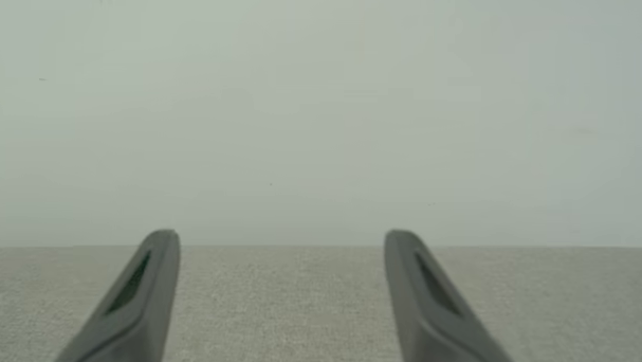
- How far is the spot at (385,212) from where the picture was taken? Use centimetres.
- 67.4 cm
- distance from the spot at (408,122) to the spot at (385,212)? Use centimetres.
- 11.8 cm
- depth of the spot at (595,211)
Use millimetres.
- 658 mm
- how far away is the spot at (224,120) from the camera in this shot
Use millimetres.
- 649 mm
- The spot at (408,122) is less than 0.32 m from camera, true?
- no
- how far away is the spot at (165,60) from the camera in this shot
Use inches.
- 24.8 in
